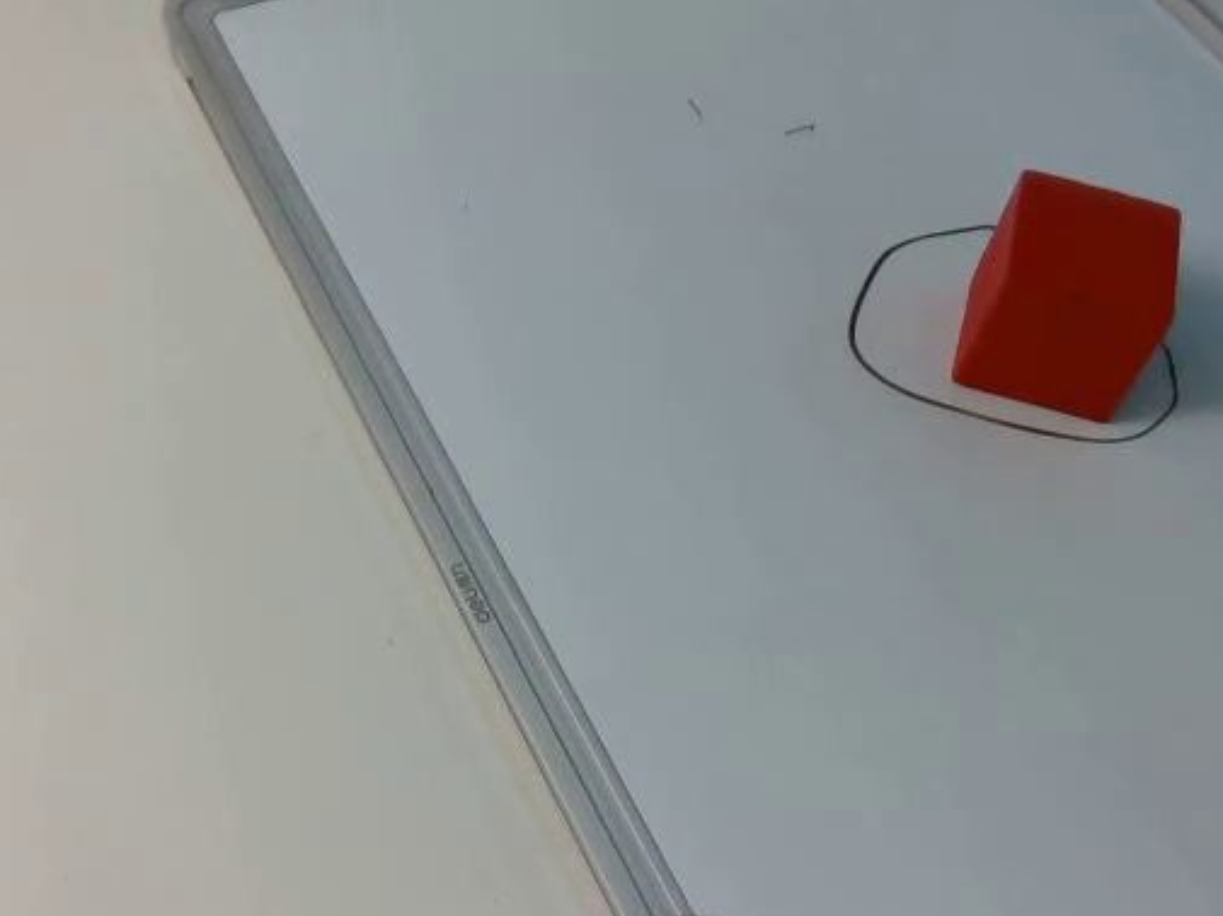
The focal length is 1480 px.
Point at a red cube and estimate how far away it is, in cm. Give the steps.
Pixel: (1071, 299)
Edges: (1044, 404), (1101, 189)
Apparent size = √((1101 − 1044)² + (404 − 189)²) = 222 px
Real size ≈ 6.7 cm
Depth = focal length × real size ÷ apparent size = 1480 × 6.7 ÷ 222 = 44.7 cm
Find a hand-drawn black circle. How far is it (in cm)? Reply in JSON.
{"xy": [960, 231], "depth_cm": 52.4}
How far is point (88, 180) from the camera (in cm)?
52.2
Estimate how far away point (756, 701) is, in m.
0.419
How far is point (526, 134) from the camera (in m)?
0.539
